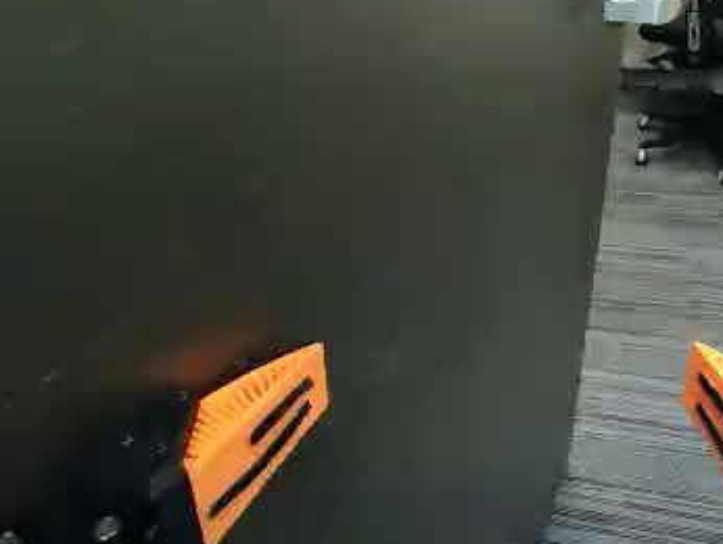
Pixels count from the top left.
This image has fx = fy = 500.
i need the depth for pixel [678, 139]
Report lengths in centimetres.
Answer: It's 201.2 centimetres away.
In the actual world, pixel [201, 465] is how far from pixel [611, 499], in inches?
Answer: About 44.2 inches.
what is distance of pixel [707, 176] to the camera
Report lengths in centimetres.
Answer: That's 180.8 centimetres.
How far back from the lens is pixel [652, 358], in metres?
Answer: About 1.226 metres from the camera.
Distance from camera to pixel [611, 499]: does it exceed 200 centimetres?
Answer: No
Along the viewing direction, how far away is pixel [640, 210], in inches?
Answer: It's roughly 68.2 inches from the lens.
